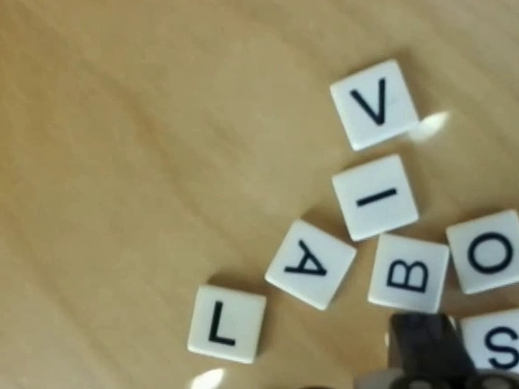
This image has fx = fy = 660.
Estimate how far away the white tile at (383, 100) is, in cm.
17.4
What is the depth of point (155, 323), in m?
0.184
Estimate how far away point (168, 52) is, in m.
0.179
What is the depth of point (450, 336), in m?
0.154
